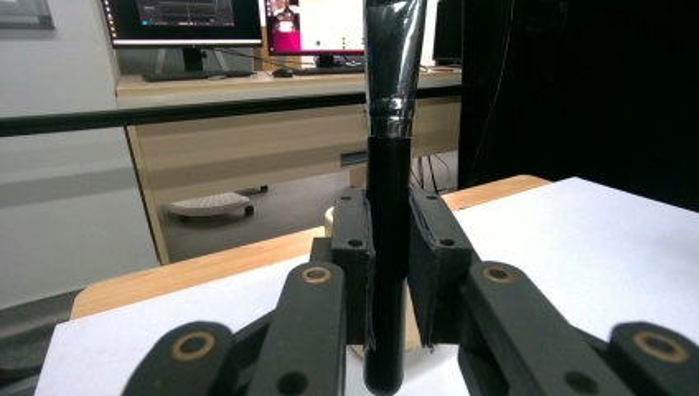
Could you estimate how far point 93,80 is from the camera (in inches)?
43.15

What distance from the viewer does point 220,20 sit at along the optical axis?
5.162 ft

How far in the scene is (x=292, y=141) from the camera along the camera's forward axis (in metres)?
1.515

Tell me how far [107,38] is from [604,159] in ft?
6.137

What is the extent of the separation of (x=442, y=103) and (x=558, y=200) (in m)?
1.326

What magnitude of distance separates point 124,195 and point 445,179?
164.2cm

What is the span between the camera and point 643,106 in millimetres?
1143

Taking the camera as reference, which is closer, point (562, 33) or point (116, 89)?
point (116, 89)

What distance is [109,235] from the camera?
1275 millimetres

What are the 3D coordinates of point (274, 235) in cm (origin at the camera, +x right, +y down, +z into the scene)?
(-38.2, 19.0, 180.3)

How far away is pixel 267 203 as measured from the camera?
216.1 centimetres

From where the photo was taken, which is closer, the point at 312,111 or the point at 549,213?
the point at 549,213

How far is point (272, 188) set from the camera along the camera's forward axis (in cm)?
237.7

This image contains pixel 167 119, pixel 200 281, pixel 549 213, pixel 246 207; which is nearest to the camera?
pixel 200 281

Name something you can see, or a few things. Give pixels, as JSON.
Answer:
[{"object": "brush", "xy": [388, 248]}]

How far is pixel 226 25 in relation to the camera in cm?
159.2

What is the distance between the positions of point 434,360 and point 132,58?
2.085 metres

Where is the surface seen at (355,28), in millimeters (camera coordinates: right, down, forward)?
(25, -852, 1805)
